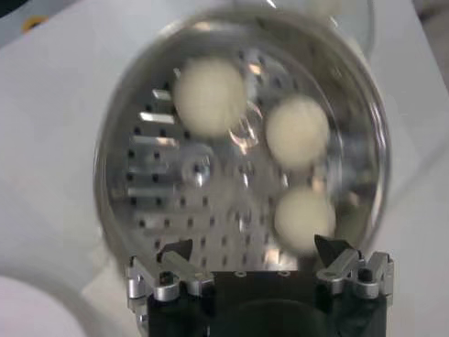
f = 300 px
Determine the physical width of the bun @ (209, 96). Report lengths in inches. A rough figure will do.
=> about 3 in
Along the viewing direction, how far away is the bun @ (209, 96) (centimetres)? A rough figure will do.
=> about 28 cm
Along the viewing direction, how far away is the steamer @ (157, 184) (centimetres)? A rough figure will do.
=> about 31 cm
